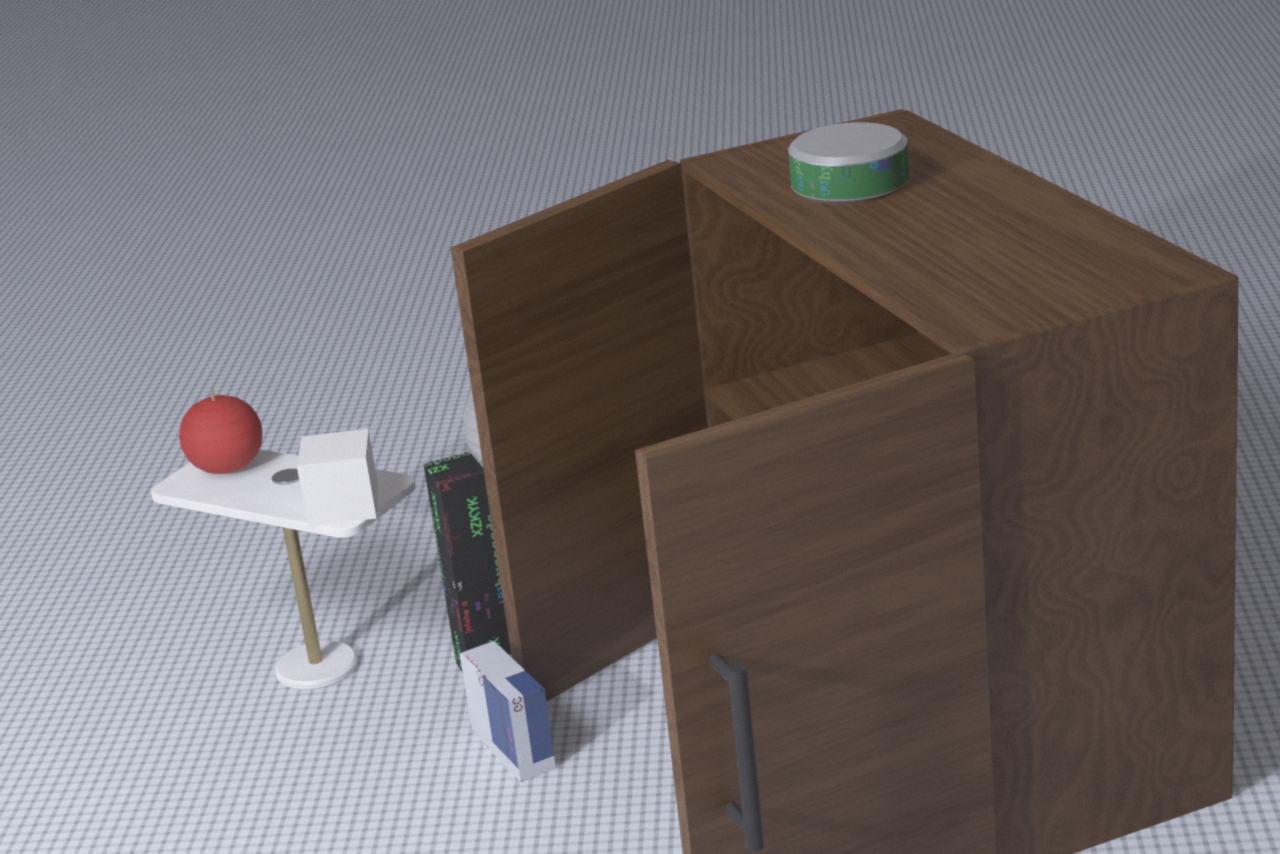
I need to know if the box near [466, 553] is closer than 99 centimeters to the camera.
no
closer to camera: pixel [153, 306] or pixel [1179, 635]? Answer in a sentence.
Pixel [153, 306] and pixel [1179, 635] differ in depth, and the closer of them is pixel [1179, 635].
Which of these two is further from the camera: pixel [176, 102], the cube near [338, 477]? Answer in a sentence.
In this photo, of pixel [176, 102] and the cube near [338, 477], the more distant one is pixel [176, 102].
